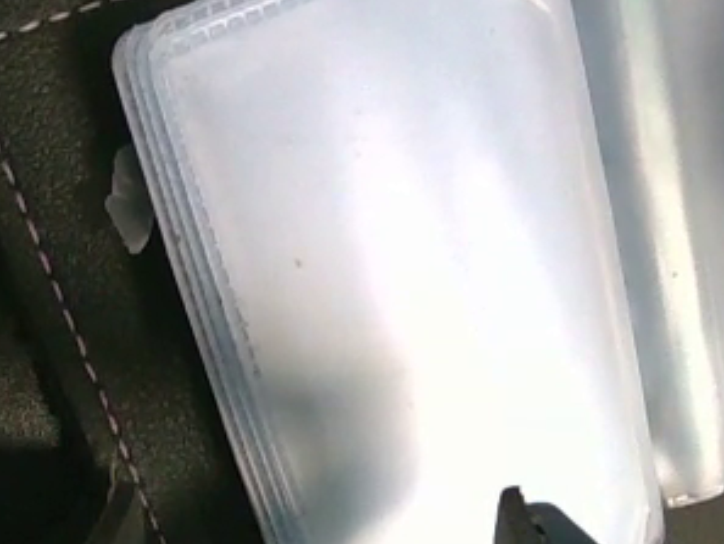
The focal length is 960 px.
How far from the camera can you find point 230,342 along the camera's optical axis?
0.308 ft

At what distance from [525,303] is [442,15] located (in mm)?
38

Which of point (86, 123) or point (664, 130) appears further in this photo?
point (664, 130)

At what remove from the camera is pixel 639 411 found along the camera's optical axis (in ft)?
0.478

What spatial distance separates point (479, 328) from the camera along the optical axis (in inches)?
4.62

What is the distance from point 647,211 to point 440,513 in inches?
2.04

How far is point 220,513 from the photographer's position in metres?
0.106

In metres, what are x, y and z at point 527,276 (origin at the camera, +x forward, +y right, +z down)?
(0.120, 0.020, 0.000)

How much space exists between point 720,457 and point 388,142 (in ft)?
0.284

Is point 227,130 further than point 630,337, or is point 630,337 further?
point 630,337

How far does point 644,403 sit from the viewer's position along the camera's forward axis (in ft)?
0.493

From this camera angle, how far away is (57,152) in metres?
0.088

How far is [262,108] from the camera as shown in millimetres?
91

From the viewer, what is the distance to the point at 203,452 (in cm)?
10.4

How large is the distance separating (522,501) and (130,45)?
5.5 centimetres

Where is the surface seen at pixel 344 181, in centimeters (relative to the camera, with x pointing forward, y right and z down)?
(9.9, -0.2, -0.9)

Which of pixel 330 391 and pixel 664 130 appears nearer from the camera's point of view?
pixel 330 391

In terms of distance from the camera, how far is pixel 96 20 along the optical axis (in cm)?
8.8

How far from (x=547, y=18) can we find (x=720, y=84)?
1.56 inches

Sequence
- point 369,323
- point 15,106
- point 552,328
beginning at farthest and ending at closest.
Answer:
point 552,328, point 369,323, point 15,106

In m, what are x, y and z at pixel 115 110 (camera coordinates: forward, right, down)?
(0.091, -0.024, -0.016)

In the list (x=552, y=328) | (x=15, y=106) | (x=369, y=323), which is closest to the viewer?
(x=15, y=106)

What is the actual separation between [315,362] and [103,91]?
35 millimetres
